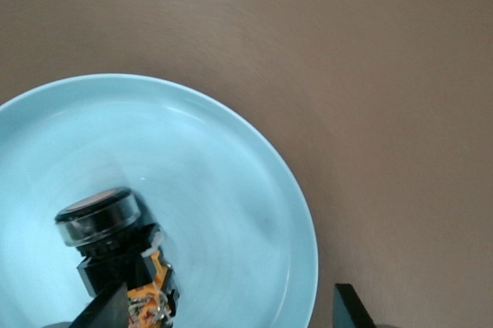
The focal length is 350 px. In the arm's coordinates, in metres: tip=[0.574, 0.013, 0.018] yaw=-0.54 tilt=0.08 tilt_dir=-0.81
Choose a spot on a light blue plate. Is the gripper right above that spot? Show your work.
Light blue plate: pixel (78, 137)
Going straight down, the gripper lands at: (230, 283)
Offset right in the image ≈ -0.073 m
Offset up in the image ≈ 0.079 m
Image right, in the arm's axes = (cos(yaw), sin(yaw)) = (cos(-0.54), sin(-0.54)) = (0.858, -0.514)
Image up, in the arm's axes = (-sin(yaw), cos(yaw)) = (0.514, 0.858)
Move = offset right × image right + offset up × image up = -0.073 × (0.858, -0.514) + 0.079 × (0.514, 0.858) = (-0.022, 0.105) m
New position = tip + move = (0.574, 0.013) + (-0.022, 0.105) = (0.552, 0.118) m
Length of the move = √((-0.022)² + 0.105²) = 0.107 m
Lined up (within 0.02 m)? 0.107 ≥ 0.02, so no
